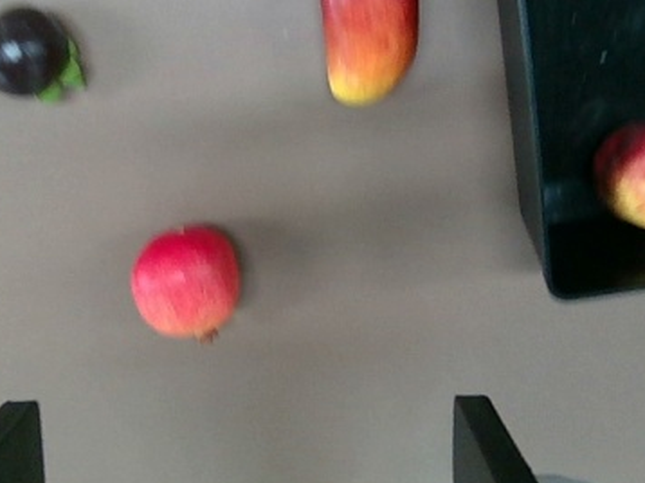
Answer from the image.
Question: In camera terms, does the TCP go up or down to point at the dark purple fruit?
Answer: up

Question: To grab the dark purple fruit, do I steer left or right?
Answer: left

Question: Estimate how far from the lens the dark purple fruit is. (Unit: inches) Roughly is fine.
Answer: about 18 in

